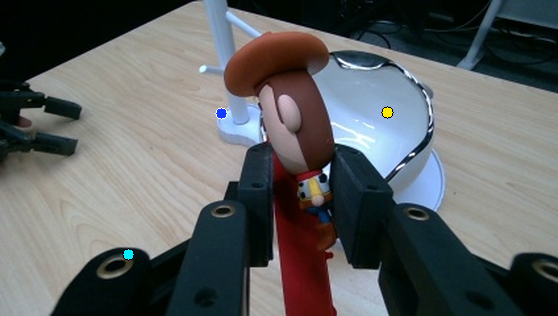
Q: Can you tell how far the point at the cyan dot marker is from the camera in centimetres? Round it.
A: 6 cm
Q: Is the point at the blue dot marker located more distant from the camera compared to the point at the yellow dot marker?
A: yes
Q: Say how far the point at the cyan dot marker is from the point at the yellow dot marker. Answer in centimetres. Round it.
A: 25 cm
